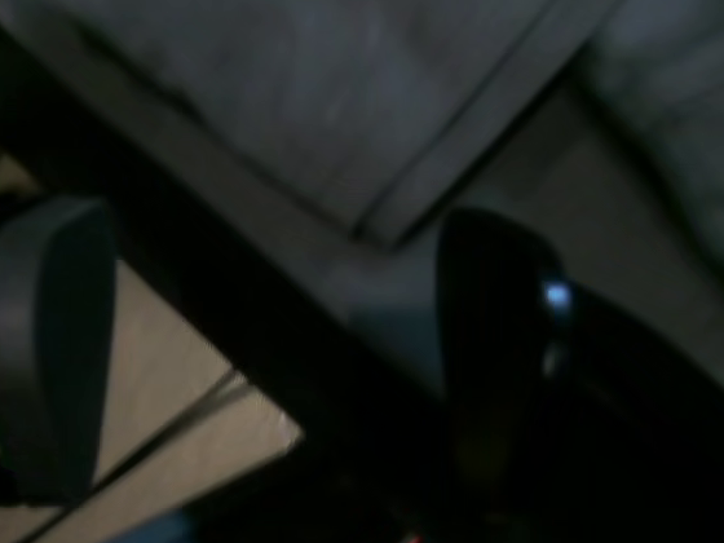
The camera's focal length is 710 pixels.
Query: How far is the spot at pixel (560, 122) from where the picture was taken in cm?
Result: Along the camera's viewing axis, the spot at pixel (560, 122) is 13.2 centimeters out.
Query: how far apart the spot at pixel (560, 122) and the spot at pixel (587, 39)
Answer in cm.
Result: The segment joining the spot at pixel (560, 122) and the spot at pixel (587, 39) has a length of 1.4 centimeters.
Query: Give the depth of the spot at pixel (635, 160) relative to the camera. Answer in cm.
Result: Along the camera's viewing axis, the spot at pixel (635, 160) is 12.8 centimeters out.
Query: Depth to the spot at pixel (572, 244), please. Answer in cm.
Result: The spot at pixel (572, 244) sits 13.2 centimeters from the camera.
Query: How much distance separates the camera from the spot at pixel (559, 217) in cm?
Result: In camera coordinates, the spot at pixel (559, 217) has a depth of 13.3 centimeters.
